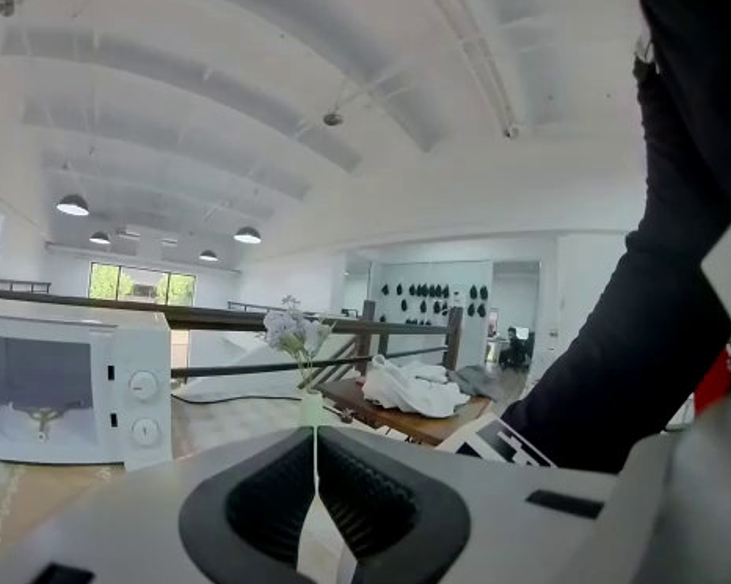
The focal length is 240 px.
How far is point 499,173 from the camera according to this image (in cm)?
271.0

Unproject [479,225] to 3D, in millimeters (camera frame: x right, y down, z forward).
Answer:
(1378, -803, 2812)

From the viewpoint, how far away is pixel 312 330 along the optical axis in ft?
1.492

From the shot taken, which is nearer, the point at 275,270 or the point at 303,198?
the point at 303,198

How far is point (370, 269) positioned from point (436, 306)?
1.619 metres

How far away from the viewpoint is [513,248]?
3.811m

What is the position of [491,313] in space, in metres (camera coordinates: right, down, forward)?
(2.462, 0.375, 4.515)

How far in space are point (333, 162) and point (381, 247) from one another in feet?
5.201

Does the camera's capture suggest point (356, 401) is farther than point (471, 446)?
Yes

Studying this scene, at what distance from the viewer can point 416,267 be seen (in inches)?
195.95

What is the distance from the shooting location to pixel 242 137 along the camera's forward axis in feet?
9.797

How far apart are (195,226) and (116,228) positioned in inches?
75.10

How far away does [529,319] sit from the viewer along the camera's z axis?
421.0 cm

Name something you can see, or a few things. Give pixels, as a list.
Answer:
- glass turntable plate (44, 421)

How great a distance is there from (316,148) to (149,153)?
279.1 cm

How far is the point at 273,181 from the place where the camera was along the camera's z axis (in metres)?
4.056

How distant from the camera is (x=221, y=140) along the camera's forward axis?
2968 millimetres

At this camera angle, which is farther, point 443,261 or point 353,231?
point 443,261
